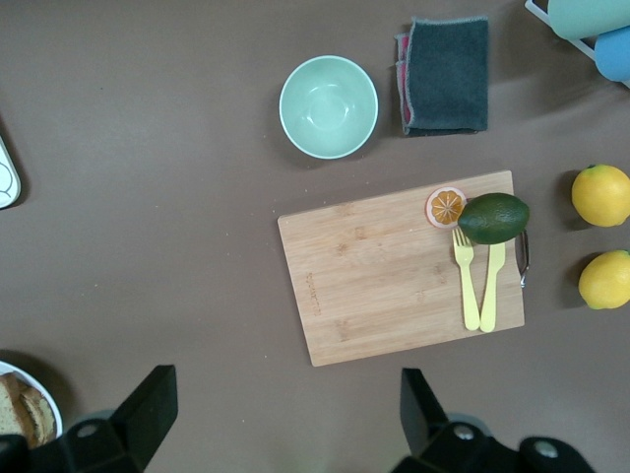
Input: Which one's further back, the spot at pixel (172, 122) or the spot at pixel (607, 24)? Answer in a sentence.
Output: That's the spot at pixel (172, 122).
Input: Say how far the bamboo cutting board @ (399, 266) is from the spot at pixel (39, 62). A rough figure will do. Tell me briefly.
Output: Looks like 56 cm.
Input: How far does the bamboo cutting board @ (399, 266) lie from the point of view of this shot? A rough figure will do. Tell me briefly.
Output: Looks like 55 cm.
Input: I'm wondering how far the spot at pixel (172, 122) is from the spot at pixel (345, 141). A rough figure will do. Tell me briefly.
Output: roughly 24 cm
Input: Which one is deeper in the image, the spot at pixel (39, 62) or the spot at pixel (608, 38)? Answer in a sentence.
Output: It would be the spot at pixel (39, 62).
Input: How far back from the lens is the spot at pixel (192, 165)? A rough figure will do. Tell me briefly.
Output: About 53 cm from the camera.
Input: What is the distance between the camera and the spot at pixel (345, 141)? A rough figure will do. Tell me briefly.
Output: Roughly 49 cm.
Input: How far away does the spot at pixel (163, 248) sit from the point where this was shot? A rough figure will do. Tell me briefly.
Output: Depth: 56 cm.
